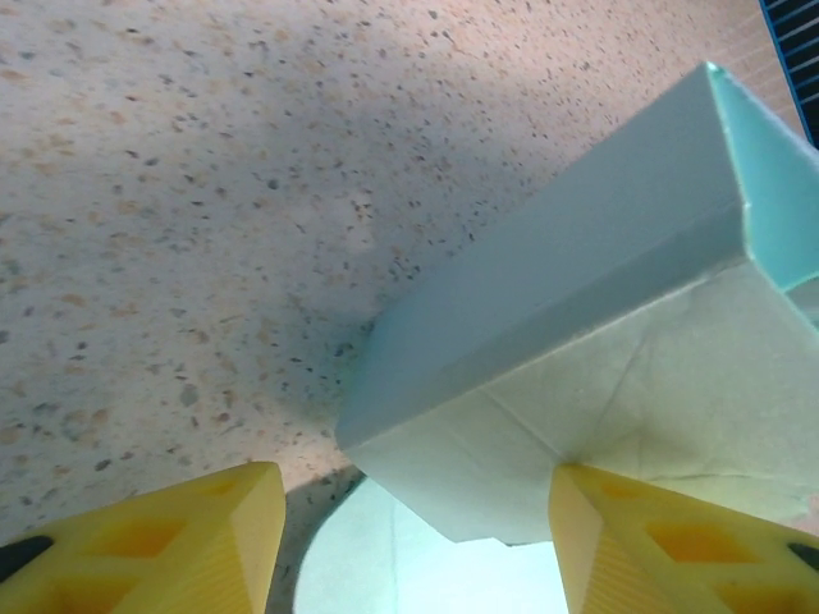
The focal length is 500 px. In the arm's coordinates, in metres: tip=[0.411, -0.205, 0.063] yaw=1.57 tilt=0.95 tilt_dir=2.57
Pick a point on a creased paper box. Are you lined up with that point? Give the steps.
Creased paper box: at (621, 331)
Going straight down, the gripper lands at: (302, 476)
Offset right in the image: about 0.003 m
Offset up in the image: about 0.023 m
Image right, in the arm's axes = (cos(yaw), sin(yaw)) = (cos(1.57), sin(1.57)) = (0.001, 1.000)
Image up, in the arm's axes = (-sin(yaw), cos(yaw)) = (-1.000, 0.001)
Move = offset right * image right + offset up * image up = 0.003 * (0.001, 1.000) + 0.023 * (-1.000, 0.001) = (-0.023, 0.003) m
New position = tip + move = (0.411, -0.205) + (-0.023, 0.003) = (0.388, -0.202) m
Distance to move = sqrt((-0.023)^2 + 0.003^2) = 0.023 m
Lined up (within 0.02 m)? 0.023 >= 0.02, so no
